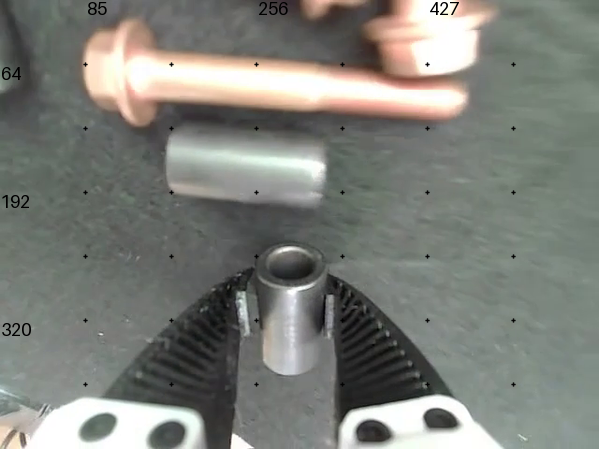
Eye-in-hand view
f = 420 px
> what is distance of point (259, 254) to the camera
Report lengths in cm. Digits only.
12.4
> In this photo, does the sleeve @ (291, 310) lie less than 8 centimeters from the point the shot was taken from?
no
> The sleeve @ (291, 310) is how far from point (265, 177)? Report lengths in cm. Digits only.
3.7
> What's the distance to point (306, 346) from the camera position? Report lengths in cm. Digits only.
12.6
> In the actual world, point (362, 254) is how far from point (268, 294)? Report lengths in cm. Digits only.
3.3
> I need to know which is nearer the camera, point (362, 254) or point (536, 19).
point (536, 19)
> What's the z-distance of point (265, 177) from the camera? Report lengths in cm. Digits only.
10.7
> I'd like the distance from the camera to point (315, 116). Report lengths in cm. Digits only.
10.9
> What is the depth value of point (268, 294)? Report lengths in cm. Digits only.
11.5
